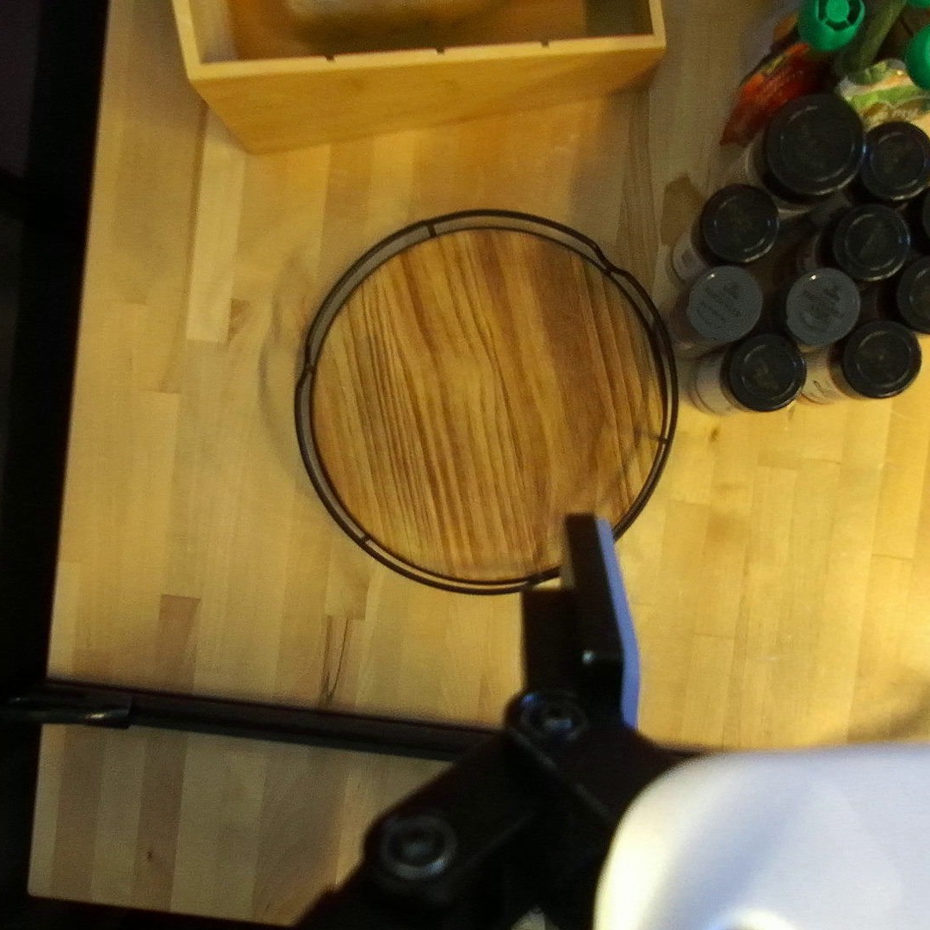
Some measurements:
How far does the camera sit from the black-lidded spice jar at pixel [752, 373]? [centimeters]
About 50.0 centimeters from the camera.
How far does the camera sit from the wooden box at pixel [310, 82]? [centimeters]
About 50.6 centimeters from the camera.
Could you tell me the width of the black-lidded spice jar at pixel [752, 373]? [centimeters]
My estimate is 3.9 centimeters.
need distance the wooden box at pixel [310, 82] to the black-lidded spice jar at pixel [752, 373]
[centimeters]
Roughly 29.5 centimeters.
